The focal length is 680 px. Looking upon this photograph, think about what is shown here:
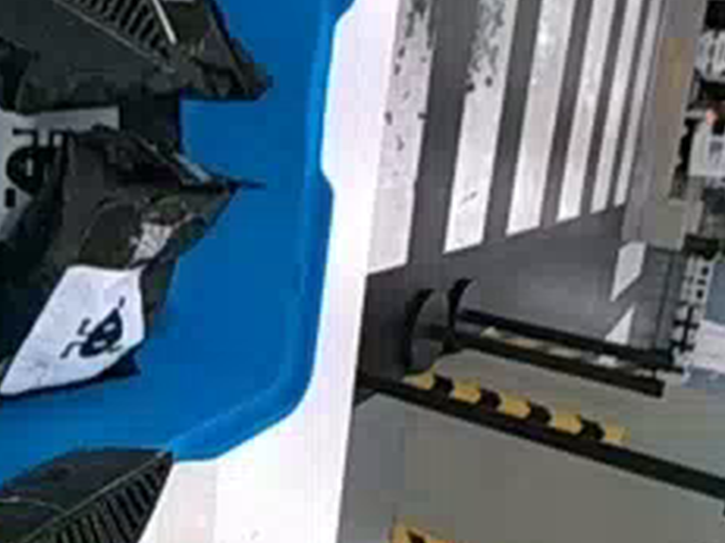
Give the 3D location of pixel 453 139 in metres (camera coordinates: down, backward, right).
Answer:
(-0.487, -2.482, 0.340)

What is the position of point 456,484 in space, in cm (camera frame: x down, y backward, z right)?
(80.3, -254.2, 35.8)

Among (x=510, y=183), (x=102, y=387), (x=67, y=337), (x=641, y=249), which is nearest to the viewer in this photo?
(x=67, y=337)

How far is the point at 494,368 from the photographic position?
2.679 m

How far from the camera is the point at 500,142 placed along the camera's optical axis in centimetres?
292.1

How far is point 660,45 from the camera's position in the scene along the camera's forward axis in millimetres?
5968

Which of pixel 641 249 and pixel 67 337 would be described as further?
pixel 641 249

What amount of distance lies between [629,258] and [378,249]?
554.9 cm

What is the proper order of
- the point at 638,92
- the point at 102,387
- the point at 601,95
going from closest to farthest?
the point at 102,387
the point at 601,95
the point at 638,92

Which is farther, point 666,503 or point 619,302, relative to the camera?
point 619,302

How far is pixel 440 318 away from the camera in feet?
8.639

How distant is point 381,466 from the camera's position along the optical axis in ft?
8.213

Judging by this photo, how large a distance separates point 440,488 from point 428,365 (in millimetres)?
465

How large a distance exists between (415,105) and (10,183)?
79.22 inches

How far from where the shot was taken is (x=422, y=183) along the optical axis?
2336mm

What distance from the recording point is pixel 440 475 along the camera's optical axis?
257.2 cm

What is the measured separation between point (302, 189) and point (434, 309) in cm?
227.3

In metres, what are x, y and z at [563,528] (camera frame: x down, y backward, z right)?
(0.909, -2.351, 0.711)

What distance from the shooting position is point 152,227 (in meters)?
0.257

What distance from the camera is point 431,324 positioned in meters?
2.565

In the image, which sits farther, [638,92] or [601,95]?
[638,92]

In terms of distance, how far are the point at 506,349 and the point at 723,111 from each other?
7668 millimetres

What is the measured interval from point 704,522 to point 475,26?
186.6 centimetres
